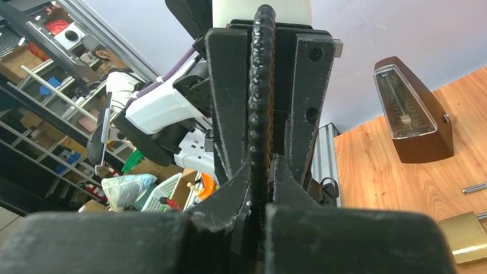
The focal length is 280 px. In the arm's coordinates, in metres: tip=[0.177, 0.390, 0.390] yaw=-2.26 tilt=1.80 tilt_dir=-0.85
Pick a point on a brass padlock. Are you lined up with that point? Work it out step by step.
Brass padlock: pixel (472, 248)
Going straight down, the gripper lands: below the image
Gap right in the image ≈ 0.075 m
Gap up in the image ≈ 0.106 m
Image right, in the arm's axes = (cos(yaw), sin(yaw)) = (cos(-2.26), sin(-2.26)) = (-0.636, -0.772)
Image up, in the arm's axes = (-sin(yaw), cos(yaw)) = (0.772, -0.636)
Move = gap right · image right + gap up · image up = 0.075 · (-0.636, -0.772) + 0.106 · (0.772, -0.636) = (0.034, -0.125) m
Target = tip + move = (0.177, 0.390) + (0.034, -0.125) = (0.211, 0.265) m
Length of the move = √(0.034² + (-0.125)²) = 0.130 m
Lined up (within 0.02 m)? 0.130 ≥ 0.02, so no
